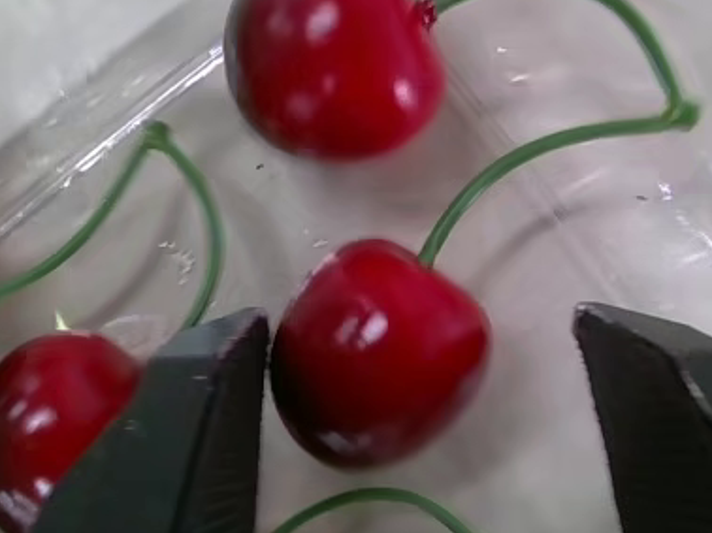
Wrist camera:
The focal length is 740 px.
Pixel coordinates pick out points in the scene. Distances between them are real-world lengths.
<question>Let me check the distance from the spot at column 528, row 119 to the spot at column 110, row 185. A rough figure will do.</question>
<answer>70 mm</answer>
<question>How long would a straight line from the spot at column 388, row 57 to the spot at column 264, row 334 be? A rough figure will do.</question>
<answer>45 mm</answer>
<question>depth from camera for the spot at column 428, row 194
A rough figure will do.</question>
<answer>118 mm</answer>
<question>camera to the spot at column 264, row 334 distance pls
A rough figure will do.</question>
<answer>114 mm</answer>
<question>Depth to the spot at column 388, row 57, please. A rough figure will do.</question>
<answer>99 mm</answer>
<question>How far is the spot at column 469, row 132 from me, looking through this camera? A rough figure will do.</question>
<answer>118 mm</answer>
